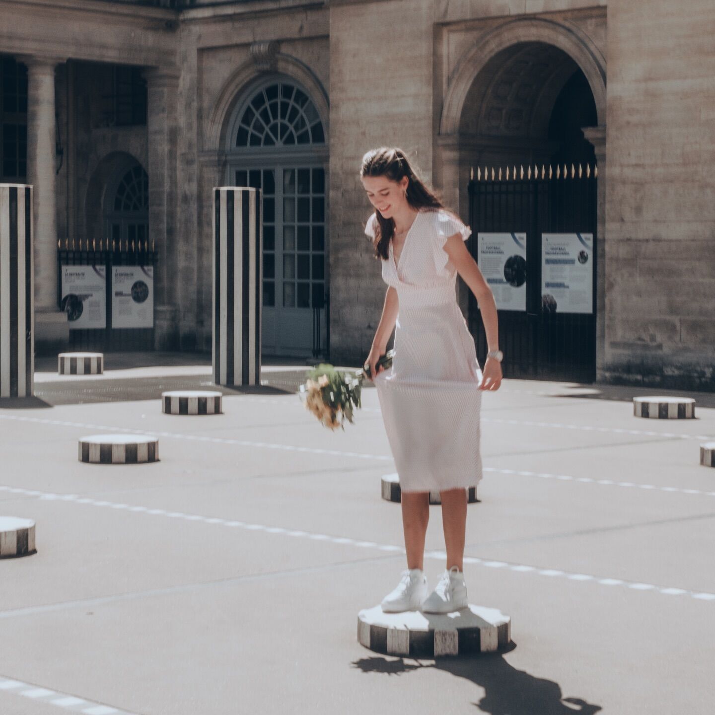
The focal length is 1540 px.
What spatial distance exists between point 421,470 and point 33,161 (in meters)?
18.4

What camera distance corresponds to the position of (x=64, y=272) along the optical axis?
2356 centimetres

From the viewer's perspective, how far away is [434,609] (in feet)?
18.6

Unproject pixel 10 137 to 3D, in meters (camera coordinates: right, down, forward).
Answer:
(-6.08, -3.86, 27.00)

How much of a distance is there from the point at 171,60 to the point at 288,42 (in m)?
2.39

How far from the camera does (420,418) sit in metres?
5.84

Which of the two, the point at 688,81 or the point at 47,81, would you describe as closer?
the point at 688,81

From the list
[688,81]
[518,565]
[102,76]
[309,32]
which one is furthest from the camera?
[102,76]

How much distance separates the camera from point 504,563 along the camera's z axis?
23.7 feet

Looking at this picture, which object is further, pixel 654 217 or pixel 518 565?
pixel 654 217

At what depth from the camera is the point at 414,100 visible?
2055cm

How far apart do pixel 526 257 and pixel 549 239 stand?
48 centimetres

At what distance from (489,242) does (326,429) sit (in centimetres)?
730

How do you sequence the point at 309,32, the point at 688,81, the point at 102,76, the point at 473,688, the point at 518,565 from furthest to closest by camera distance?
the point at 102,76 > the point at 309,32 > the point at 688,81 > the point at 518,565 > the point at 473,688

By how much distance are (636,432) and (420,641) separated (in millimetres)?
8125

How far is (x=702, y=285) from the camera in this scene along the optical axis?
57.1 feet

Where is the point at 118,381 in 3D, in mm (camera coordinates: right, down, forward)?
(-2874, 290, 18547)

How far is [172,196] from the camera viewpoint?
25.0 meters

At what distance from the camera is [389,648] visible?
551 centimetres

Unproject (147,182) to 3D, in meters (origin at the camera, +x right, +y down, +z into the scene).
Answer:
(-3.66, -3.04, 26.86)

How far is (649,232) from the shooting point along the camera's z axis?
58.7 ft

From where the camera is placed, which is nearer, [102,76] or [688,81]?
[688,81]

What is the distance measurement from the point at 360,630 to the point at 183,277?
19.5 metres
